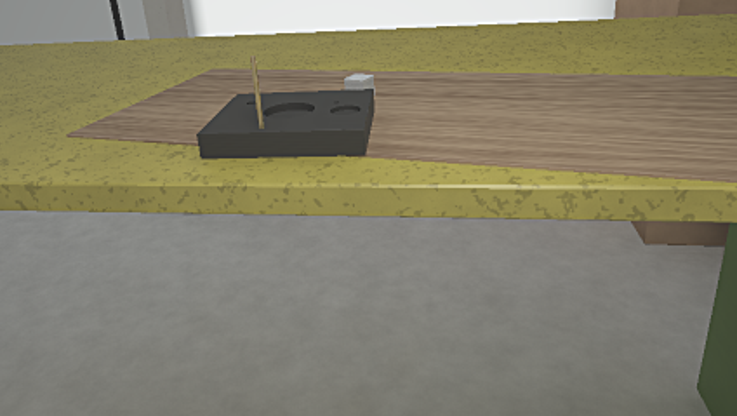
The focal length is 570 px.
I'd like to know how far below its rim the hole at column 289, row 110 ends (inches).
Approx. 0.3 inches.
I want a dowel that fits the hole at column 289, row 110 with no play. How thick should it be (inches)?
Approx. 1.9 inches.
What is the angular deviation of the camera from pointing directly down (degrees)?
Approx. 63°.
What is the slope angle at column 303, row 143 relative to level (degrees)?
Approx. 90°.
